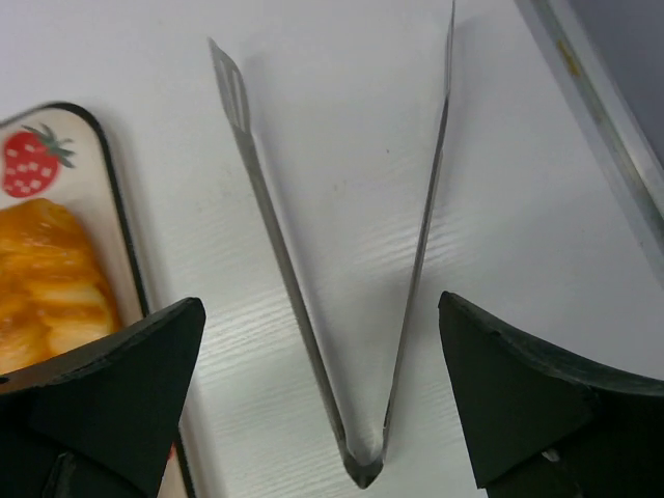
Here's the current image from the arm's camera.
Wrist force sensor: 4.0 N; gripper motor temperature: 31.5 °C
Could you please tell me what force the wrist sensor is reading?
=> The wrist force sensor reads 4.0 N.
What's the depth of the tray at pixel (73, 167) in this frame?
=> 28.7 centimeters
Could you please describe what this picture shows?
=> Two black gripper fingers frame a pair of silvery metal tongs lying on a white surface, with a golden-brown, bread-like item on a strawberry-patterned tray at the left.
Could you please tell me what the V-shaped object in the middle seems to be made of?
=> Shiny, silvery metal
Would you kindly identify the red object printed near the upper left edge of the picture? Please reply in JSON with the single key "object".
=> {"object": "strawberry"}
